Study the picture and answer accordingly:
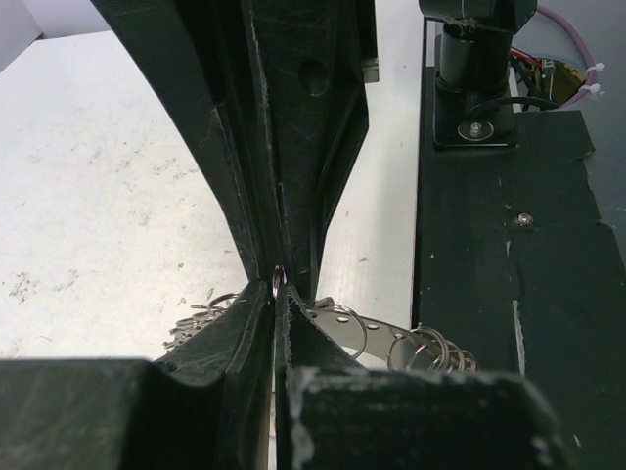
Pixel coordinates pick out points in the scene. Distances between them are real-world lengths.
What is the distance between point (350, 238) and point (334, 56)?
0.247 meters

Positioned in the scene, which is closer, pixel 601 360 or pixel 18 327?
pixel 601 360

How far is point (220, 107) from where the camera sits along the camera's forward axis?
4.74 inches

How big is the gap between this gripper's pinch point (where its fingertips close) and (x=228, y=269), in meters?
0.209

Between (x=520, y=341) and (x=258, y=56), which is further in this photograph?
(x=520, y=341)

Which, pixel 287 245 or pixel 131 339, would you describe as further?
pixel 131 339

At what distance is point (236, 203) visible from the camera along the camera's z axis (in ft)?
0.445

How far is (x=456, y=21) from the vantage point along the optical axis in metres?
0.365

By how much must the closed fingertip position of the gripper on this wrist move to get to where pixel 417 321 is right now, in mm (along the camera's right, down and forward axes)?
(86, 41, 147)

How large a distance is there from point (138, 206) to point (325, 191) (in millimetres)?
325

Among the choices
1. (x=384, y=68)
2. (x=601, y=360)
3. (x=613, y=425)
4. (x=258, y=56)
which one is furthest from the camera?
(x=384, y=68)

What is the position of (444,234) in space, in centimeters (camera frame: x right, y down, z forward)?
(10.2, 0.0, 33.5)

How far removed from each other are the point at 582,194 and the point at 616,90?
0.141m

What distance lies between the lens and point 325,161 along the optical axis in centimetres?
13.4

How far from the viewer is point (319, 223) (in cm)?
14.5

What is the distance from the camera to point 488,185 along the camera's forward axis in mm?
358

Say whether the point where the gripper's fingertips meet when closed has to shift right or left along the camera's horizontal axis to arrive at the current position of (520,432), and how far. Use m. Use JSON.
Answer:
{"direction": "right", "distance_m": 0.029}

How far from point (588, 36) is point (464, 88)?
0.551 ft

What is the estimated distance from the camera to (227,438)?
6.0cm

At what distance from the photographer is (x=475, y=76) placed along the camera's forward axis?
0.406 meters

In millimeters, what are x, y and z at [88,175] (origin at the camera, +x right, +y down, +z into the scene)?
(-257, -68, 468)

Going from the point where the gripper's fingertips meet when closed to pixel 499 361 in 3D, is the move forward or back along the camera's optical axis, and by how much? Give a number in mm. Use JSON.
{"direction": "forward", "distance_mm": 120}

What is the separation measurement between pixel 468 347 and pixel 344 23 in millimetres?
228

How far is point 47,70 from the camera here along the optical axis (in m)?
0.674

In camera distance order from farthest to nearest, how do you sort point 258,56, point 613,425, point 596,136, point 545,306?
point 596,136 → point 545,306 → point 613,425 → point 258,56

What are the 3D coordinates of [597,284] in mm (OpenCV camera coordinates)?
(189, 33, 290)

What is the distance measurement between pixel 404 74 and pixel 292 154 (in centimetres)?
40.4
